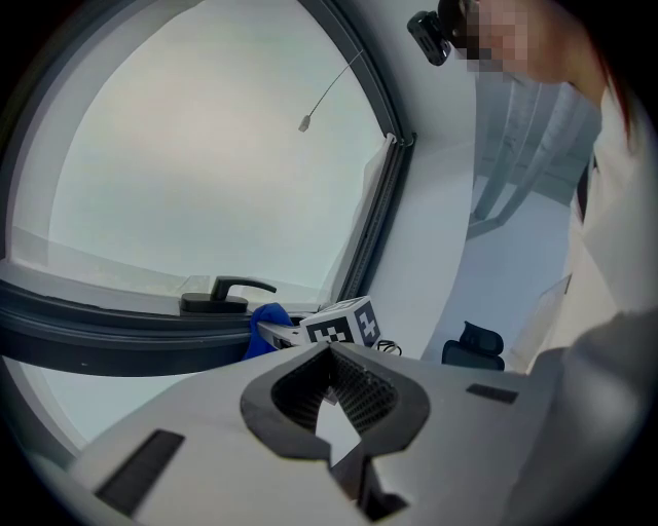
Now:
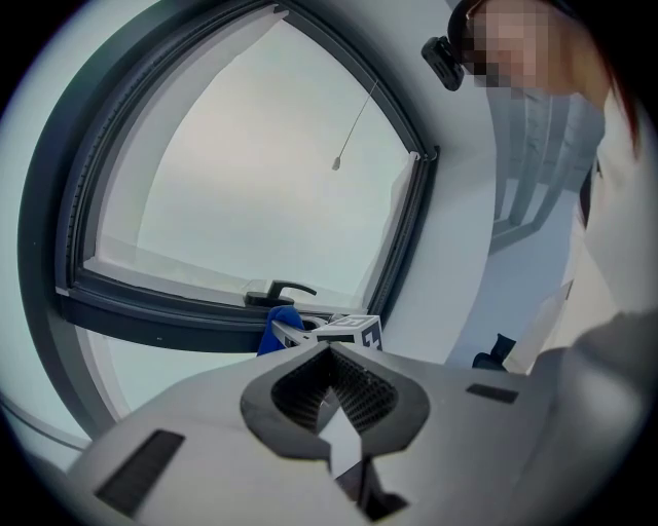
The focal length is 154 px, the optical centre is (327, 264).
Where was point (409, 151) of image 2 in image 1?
[385, 133]
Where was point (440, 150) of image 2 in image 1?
[417, 137]
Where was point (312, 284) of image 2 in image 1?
[270, 279]
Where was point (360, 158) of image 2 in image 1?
[332, 130]
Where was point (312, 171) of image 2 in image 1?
[272, 135]
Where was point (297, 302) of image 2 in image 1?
[252, 303]
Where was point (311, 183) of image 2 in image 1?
[270, 150]
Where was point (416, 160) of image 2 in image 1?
[392, 143]
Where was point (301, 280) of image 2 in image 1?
[256, 275]
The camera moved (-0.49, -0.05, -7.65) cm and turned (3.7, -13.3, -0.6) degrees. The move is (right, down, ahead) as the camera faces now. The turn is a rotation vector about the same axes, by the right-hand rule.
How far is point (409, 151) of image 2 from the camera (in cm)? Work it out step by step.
Same point in image 1: (385, 133)
Lens distortion: too large to triangulate
Estimated depth ≈ 53.1 cm
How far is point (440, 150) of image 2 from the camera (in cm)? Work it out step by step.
Same point in image 1: (417, 137)
Lens distortion: too large to triangulate
Estimated depth ≈ 54.3 cm
